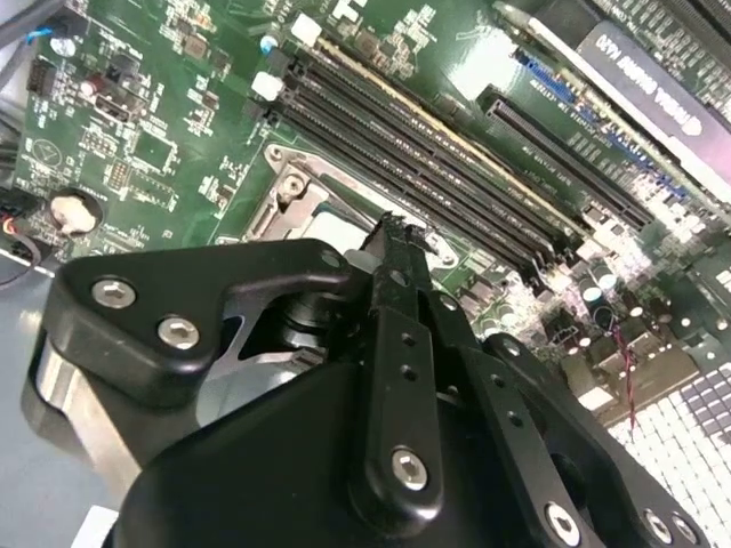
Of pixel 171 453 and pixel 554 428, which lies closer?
pixel 171 453

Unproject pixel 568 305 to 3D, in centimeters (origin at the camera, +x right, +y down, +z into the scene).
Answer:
(10.5, 1.7, 23.2)

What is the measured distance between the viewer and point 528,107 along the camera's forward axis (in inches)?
6.88

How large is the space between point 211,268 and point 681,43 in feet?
0.582

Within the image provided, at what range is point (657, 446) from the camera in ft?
0.678

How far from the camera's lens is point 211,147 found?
19.2 centimetres

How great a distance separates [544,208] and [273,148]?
12.0cm

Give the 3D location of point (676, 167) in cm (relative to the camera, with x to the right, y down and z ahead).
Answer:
(8.0, -2.7, 11.5)

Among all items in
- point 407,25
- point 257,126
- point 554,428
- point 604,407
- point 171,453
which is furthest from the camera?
point 604,407

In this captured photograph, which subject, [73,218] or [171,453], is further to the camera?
[73,218]

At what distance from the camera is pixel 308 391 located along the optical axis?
0.253ft

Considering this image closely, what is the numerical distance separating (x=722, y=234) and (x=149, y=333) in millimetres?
238

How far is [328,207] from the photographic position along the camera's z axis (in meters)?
0.200

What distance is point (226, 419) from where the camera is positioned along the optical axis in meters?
0.067

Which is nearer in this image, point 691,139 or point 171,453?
point 171,453

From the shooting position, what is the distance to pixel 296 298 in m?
0.106

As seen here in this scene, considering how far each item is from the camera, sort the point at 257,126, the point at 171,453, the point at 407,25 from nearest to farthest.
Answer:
the point at 171,453 → the point at 407,25 → the point at 257,126

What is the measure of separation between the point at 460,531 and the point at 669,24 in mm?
179

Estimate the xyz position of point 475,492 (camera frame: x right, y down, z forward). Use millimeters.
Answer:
(18, 35, 71)

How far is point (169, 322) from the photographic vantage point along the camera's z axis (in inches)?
2.81

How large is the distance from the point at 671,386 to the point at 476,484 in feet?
0.628

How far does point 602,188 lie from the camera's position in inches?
7.15

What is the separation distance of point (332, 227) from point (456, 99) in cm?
7.4
